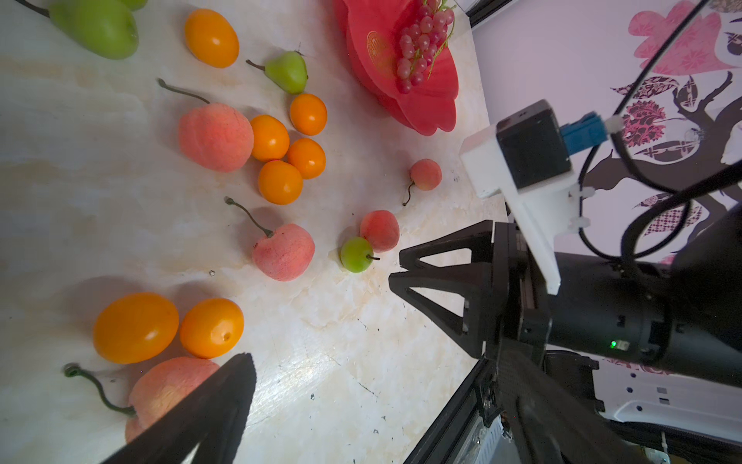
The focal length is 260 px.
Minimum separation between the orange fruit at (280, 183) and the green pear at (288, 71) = 3 inches
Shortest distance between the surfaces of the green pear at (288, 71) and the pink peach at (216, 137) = 3 inches
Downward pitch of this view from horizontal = 44°
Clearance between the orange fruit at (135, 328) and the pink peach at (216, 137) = 3 inches
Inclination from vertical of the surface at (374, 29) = 89°
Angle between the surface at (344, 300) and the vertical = 90°
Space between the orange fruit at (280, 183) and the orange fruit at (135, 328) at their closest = 3 inches
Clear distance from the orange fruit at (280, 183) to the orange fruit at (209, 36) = 3 inches
